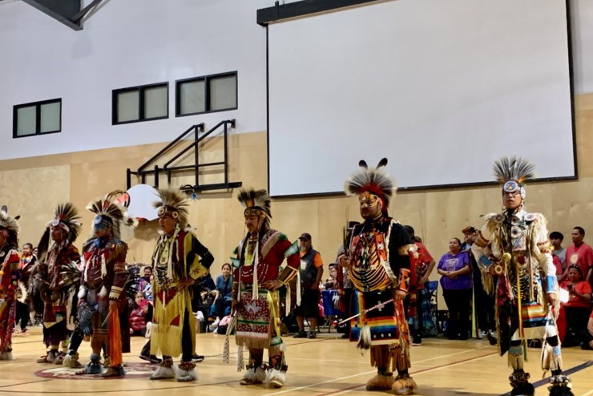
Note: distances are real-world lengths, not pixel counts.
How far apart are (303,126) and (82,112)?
498cm

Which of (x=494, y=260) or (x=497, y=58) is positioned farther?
(x=497, y=58)

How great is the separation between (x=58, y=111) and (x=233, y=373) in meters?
10.0

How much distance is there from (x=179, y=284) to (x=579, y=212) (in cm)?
622

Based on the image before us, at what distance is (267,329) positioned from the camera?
6.01 meters

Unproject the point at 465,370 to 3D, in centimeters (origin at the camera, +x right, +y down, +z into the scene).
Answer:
(148, 151, 691)

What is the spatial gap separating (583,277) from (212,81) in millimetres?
7129

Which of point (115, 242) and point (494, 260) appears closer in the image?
point (494, 260)

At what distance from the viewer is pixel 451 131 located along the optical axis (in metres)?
11.3

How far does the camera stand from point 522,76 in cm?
1087

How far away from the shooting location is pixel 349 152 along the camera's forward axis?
1213cm

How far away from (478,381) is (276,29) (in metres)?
8.11

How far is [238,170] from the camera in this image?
13287 millimetres

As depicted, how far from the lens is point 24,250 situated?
37.2 feet

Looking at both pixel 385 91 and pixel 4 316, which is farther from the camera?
pixel 385 91

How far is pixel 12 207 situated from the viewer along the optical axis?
52.2ft

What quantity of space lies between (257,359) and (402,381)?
1.25 meters

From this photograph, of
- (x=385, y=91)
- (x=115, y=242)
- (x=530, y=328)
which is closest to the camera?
(x=530, y=328)

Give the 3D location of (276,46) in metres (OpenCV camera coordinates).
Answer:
(-0.32, -2.48, 12.85)

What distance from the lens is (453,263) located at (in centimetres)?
995

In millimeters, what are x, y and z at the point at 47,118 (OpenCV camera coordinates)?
(-4994, -1600, 15579)

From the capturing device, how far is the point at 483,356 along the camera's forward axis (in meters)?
8.15

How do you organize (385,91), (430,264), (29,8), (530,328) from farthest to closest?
(29,8) > (385,91) > (430,264) > (530,328)
